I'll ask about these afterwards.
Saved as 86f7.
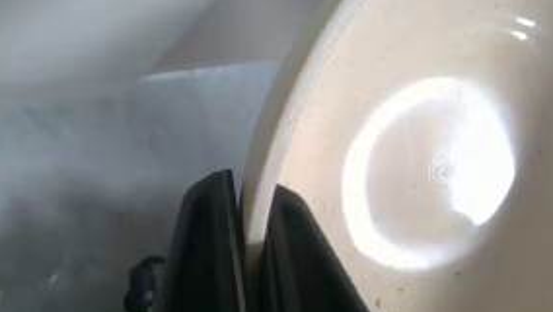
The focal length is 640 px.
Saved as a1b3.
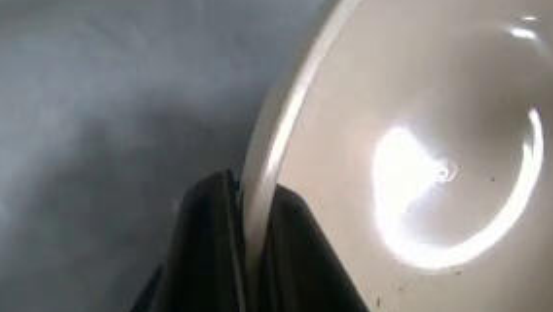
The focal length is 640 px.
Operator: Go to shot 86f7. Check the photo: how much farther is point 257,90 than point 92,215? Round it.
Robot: 13 cm.
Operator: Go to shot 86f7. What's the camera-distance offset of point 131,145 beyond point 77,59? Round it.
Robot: 35 cm.
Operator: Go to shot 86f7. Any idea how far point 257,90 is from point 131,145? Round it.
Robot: 19 cm.
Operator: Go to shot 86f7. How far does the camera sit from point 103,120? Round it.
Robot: 78 cm.
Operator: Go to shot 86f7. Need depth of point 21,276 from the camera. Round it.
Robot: 70 cm.
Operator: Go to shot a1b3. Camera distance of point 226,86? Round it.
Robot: 70 cm.
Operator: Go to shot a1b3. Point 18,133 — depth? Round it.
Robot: 66 cm.
